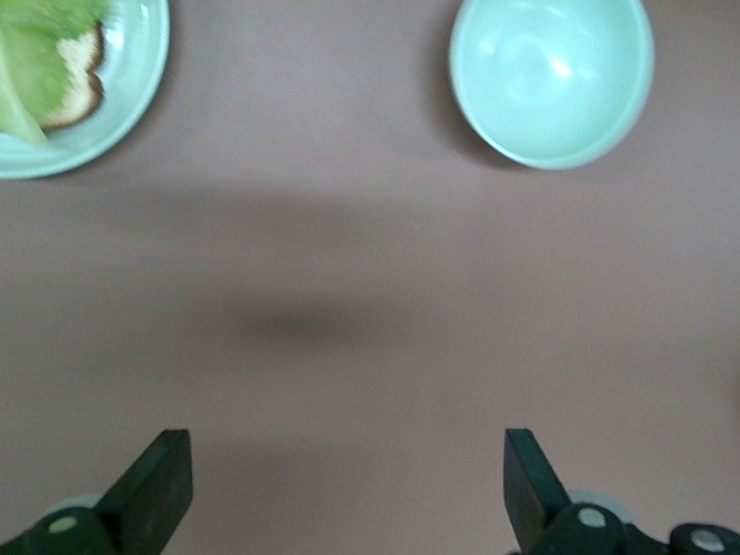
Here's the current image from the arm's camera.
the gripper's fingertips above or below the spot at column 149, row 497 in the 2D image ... Above.
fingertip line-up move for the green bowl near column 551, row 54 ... Right by 13 centimetres, up by 18 centimetres.
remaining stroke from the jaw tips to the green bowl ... 23 centimetres.
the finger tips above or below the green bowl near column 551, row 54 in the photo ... Below.
